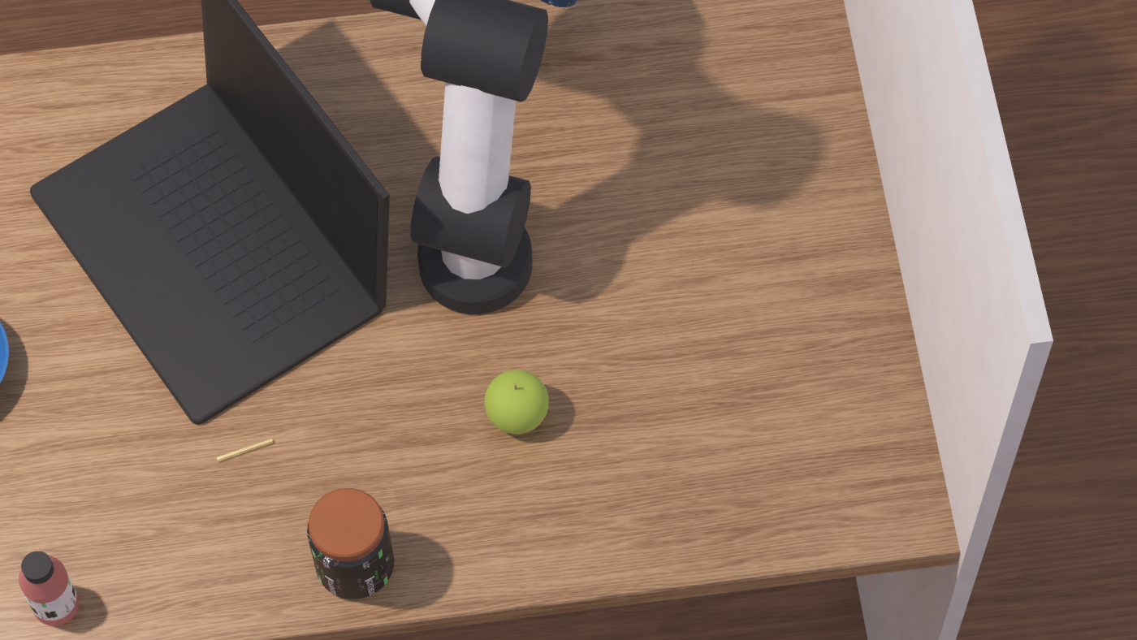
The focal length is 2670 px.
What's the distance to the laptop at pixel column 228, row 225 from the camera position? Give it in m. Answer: roughly 2.92 meters
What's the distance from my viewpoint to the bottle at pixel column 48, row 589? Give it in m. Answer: roughly 2.65 meters
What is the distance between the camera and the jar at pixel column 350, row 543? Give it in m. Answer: roughly 2.63 meters
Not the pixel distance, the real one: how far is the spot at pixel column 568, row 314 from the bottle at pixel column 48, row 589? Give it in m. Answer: roughly 0.63 meters
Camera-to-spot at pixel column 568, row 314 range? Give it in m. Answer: roughly 2.87 meters
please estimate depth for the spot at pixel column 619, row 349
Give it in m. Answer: roughly 2.85 meters
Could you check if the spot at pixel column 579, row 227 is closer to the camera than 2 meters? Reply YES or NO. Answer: NO
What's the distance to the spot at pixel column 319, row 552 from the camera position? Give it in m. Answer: roughly 2.65 meters
